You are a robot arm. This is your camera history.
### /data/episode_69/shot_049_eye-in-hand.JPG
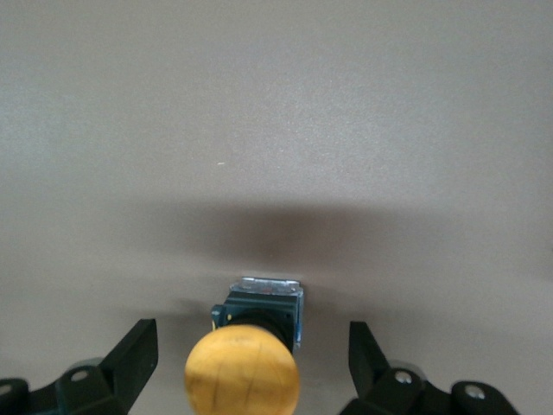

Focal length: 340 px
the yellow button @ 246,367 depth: 10.6 cm.
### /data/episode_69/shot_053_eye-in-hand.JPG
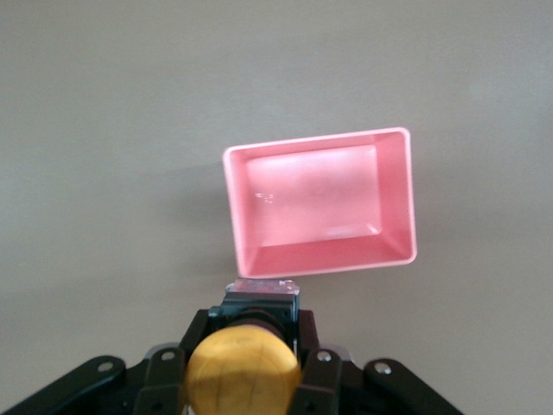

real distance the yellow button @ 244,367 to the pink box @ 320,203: 24.4 cm.
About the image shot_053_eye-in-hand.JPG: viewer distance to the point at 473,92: 32.0 cm.
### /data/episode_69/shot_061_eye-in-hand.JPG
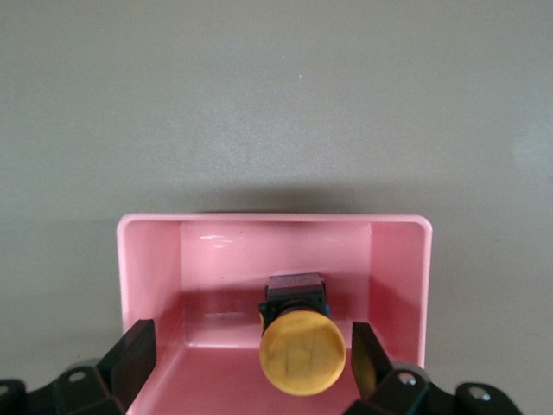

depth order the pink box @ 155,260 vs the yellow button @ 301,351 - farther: The pink box.
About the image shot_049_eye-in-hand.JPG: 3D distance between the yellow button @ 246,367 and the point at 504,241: 14.7 cm.
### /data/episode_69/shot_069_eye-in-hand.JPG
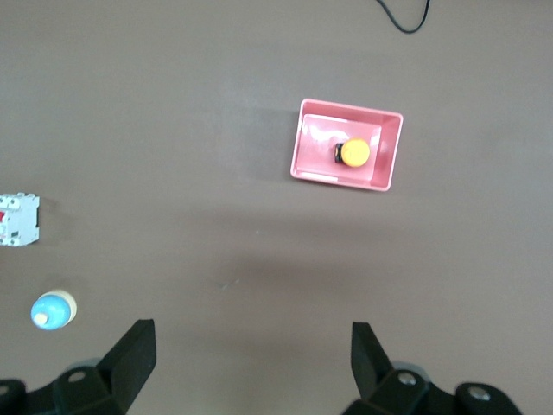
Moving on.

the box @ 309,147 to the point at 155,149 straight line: 25.0 cm.
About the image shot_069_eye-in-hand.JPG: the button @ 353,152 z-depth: 45.2 cm.
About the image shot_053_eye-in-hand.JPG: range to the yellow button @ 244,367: 10.7 cm.
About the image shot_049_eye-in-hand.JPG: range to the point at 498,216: 17.1 cm.
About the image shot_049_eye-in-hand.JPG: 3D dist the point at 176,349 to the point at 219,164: 10.9 cm.
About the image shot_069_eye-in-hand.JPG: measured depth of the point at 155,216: 55.8 cm.
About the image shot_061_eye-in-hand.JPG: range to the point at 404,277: 17.8 cm.
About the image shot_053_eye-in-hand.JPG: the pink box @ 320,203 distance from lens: 33.8 cm.
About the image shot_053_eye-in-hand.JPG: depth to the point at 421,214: 33.9 cm.
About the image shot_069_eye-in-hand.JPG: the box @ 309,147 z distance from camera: 54.0 cm.
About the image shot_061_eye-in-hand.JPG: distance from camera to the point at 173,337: 21.3 cm.
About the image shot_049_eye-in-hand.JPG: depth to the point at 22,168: 19.3 cm.
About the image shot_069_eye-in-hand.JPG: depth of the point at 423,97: 52.9 cm.
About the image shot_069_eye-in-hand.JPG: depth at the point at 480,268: 56.7 cm.
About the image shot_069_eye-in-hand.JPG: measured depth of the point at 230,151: 54.3 cm.
